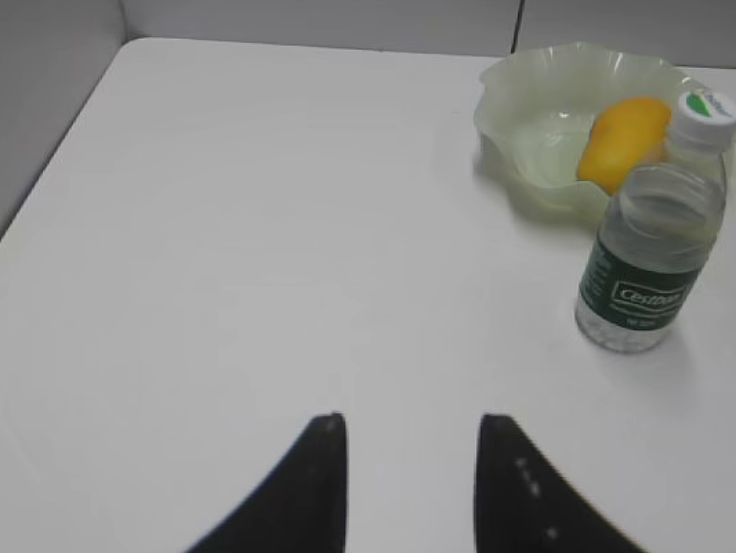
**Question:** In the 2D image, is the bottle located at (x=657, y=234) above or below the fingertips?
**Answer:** above

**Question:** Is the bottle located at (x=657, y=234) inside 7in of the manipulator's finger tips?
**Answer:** no

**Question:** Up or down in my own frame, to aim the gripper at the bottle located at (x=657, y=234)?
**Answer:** down

